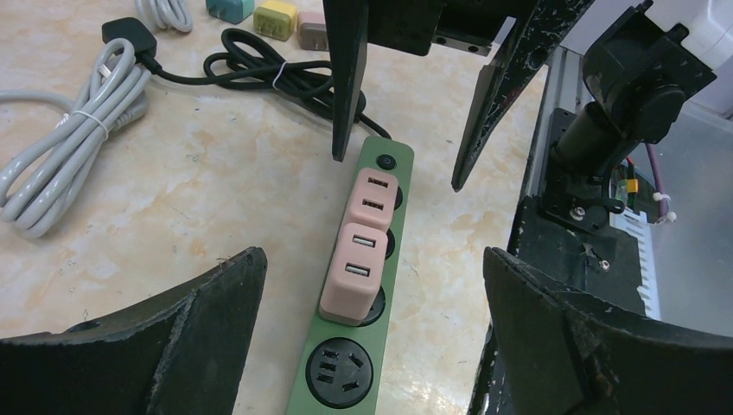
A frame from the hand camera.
Query: Of the two, the green power strip at [344, 374] and pixel [243, 109], which is closest to the camera?
[A] the green power strip at [344, 374]
[B] pixel [243, 109]
Result: A
Query: Verify: pixel [188, 51] has smaller depth from the camera than pixel [209, 153].
[A] No
[B] Yes
Result: A
Query: Which of pixel [678, 333] and pixel [425, 25] is the camera farther from?
[A] pixel [678, 333]
[B] pixel [425, 25]
Result: B
Query: please estimate depth for pixel [279, 316]
[A] 45 cm
[B] 24 cm
Result: B
Query: Is pixel [139, 283] less than 45 cm away from where the picture was taken?
[A] Yes
[B] No
Result: A
Query: Next, the distance between the green power strip at [344, 374] and pixel [678, 333].
[A] 9 cm
[B] 16 cm
Result: B
Query: Tell me the distance between pixel [243, 109] and pixel [209, 153].
[A] 5 cm
[B] 7 cm
[C] 3 cm
[D] 2 cm
Result: B
